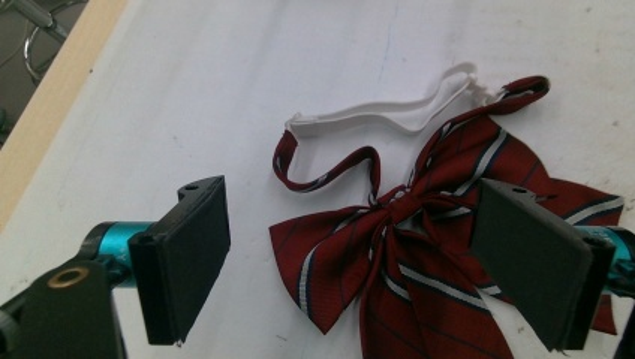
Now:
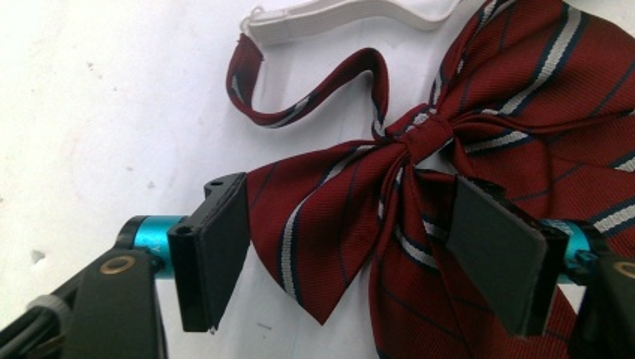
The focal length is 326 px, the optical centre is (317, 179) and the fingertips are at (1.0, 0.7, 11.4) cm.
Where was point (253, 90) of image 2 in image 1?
[289, 165]
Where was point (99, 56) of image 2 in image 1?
[182, 132]
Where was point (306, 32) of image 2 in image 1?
[328, 130]
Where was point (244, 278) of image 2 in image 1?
[268, 300]
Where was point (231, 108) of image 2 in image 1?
[272, 176]
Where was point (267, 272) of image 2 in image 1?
[288, 295]
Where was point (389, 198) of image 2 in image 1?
[377, 247]
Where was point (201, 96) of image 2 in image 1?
[251, 166]
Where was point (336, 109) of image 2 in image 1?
[345, 184]
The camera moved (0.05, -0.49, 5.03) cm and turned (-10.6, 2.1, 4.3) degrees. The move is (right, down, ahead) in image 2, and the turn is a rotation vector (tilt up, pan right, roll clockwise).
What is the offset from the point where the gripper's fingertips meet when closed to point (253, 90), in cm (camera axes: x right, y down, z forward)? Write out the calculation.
Same point in image 1: (289, 165)
Lens distortion: small
With the camera's turn undone = (289, 165) rotated by (10.6, -2.1, -4.3) degrees = (273, 106)
Parallax in x = 273 − 253 = 20 px
Pixels from centre = 273 − 317 = -44 px
Depth = (focal length × move right − pixels from centre × move ahead) ÷ parallax = (326 × 0.05 − (-44) × 5.03) ÷ 20 = (16.3 − (-221.32)) ÷ 20 = 237.62 ÷ 20 = 11.9 cm
Right of the camera = (x − centre x) × depth ÷ focal length = (253 − 317) × 11.9 ÷ 326 = -2.3 cm
Down from the camera = (y − centre y) × depth ÷ focal length = (90 − 179) × 11.9 ÷ 326 = -3.2 cm
From the fingertips = (right, down, depth) − fingertips = (-2.3, -3.2, 11.9) − (1.0, 0.7, 11.4) = (-3.3, -3.9, 0.5) cm
Between the fingers? no
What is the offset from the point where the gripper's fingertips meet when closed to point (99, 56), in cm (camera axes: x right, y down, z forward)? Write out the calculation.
Same point in image 1: (182, 132)
Lens distortion: small
With the camera's turn undone = (182, 132) rotated by (10.6, -2.1, -4.3) degrees = (156, 78)
Parallax in x = 156 − 99 = 57 px
Pixels from centre = 156 − 317 = -161 px
Depth = (focal length × move right − pixels from centre × move ahead) ÷ parallax = (326 × 0.05 − (-161) × 5.03) ÷ 57 = (16.3 − (-809.83)) ÷ 57 = 826.13 ÷ 57 = 14.5 cm
Right of the camera ≈ -9.8 cm
Down from the camera ≈ -5.6 cm
From the fingertips = (right, down, depth) − fingertips = (-9.8, -5.6, 14.5) − (1.0, 0.7, 11.4) = (-10.8, -6.3, 3.1) cm
Between the fingers? no
